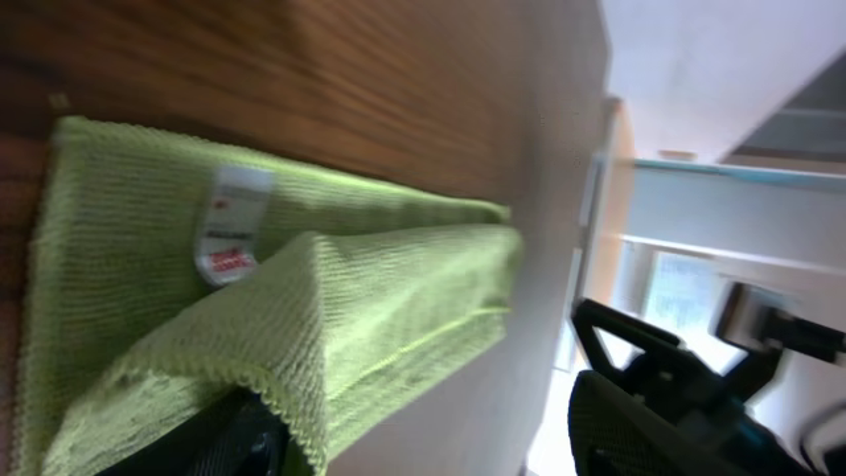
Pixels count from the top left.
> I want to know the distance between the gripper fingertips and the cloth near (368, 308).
~80 millimetres
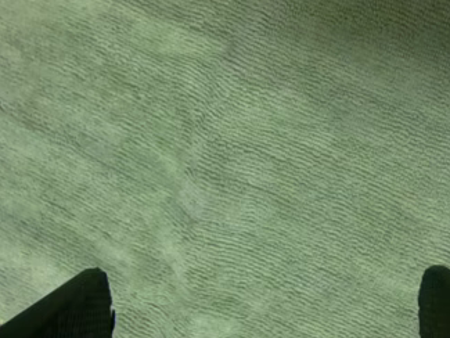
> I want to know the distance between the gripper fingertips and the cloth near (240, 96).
~111 millimetres
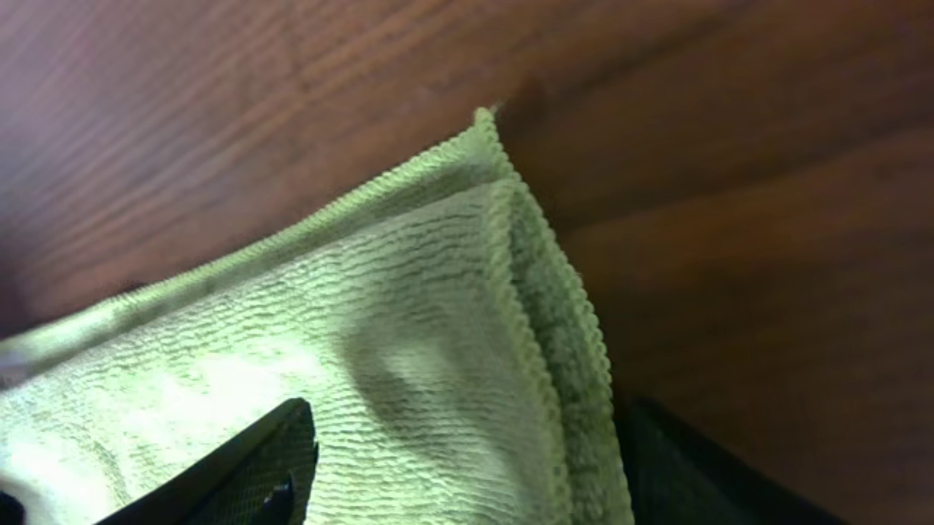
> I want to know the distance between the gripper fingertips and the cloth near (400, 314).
~27 millimetres
